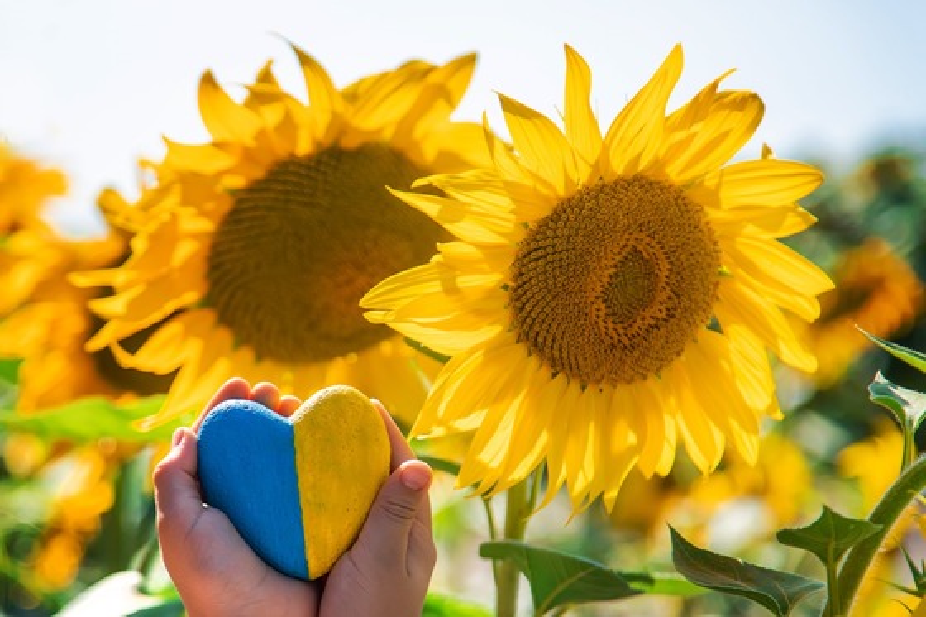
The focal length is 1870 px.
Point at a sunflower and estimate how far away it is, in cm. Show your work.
Location: (610, 291)
Edges: (458, 477), (759, 119)
Size in the image = √((759 - 458)² + (477 - 119)²) = 468 px
Physical size ≈ 23.2 cm
Depth = focal length × physical size / size in the image = 1870 × 23.2 / 468 = 92.7 cm
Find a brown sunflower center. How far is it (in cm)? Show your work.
Location: (316, 252)
Edges: (235, 334), (405, 159)
Size in the image = √((405 - 235)² + (334 - 159)²) = 244 px
Physical size ≈ 14.3 cm
Depth = focal length × physical size / size in the image = 1870 × 14.3 / 244 = 109.6 cm
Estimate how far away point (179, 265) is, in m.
1.098
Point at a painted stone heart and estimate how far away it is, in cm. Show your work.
Location: (295, 475)
Edges: (200, 483), (387, 465)
Size in the image = √((387 - 200)² + (483 - 465)²) = 188 px
Physical size ≈ 8.6 cm
Depth = focal length × physical size / size in the image = 1870 × 8.6 / 188 = 85.5 cm
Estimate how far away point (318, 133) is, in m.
1.061
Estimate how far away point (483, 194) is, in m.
0.888
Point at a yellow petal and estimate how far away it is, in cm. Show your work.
Location: (581, 114)
Edges: (568, 45), (587, 182)
Size in the image = √((587 - 568)² + (182 - 45)²) = 138 px
Physical size ≈ 6.5 cm
Depth = focal length × physical size / size in the image = 1870 × 6.5 / 138 = 88.1 cm
